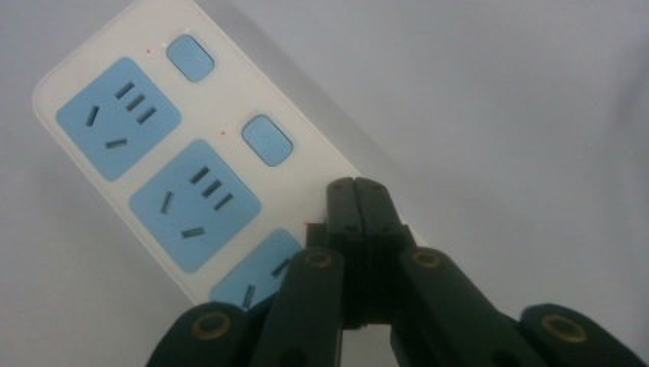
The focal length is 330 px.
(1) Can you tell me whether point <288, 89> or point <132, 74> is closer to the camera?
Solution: point <132, 74>
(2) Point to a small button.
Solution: <268, 139>
